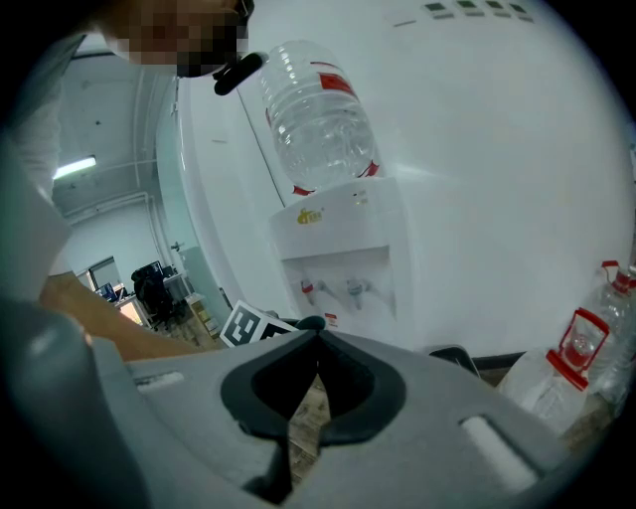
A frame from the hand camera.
> So is the spot at pixel 217,202 further from the camera than 10 inches, would you say? True or false?
true
> Tell me the distance from the viewpoint to the spot at pixel 315,244.
~10.9 inches
> What's the camera depth reading for the spot at pixel 207,304?
~45.2 inches
> How far back from the lens is the spot at pixel 199,240?
~24.3 inches
> camera distance: the spot at pixel 209,190 less than the spot at pixel 386,306? True or false?
false
